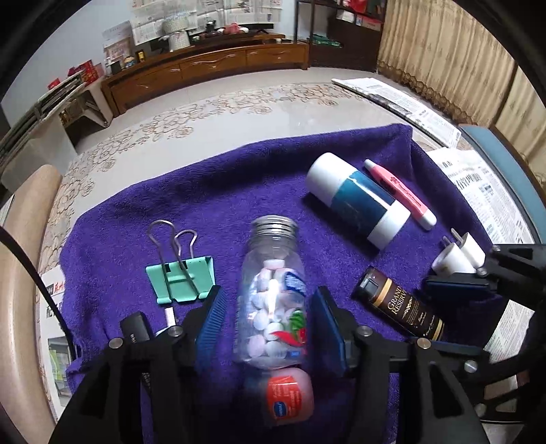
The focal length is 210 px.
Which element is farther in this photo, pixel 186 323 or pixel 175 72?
pixel 175 72

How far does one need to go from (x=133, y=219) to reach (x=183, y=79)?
5.983 feet

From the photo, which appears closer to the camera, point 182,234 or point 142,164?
point 182,234

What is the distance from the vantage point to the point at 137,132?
0.247m

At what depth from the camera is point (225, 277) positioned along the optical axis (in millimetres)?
132

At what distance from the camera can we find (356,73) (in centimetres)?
165.1

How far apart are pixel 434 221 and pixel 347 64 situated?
2.566 m

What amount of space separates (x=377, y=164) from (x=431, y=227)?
7.8 centimetres

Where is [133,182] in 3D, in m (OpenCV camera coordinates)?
(-0.149, -0.060, 0.189)

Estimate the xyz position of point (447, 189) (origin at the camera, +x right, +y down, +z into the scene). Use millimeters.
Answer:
(169, -46, 143)

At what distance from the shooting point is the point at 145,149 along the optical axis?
0.219 metres

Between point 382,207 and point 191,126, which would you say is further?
point 191,126

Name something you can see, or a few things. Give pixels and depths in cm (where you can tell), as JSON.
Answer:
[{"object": "white plug adapter", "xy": [459, 254]}, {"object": "clear candy bottle", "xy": [271, 297]}, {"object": "small red jar", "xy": [288, 398], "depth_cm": 8.0}, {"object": "green binder clip", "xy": [181, 278], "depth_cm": 11.7}, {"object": "purple towel", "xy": [211, 183], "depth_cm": 15.2}]

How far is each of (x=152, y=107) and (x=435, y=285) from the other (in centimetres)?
180.7

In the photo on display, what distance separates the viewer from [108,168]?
0.207 metres

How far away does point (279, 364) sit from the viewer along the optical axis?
0.085 m

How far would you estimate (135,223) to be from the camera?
0.462 ft

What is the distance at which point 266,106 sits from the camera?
0.854ft
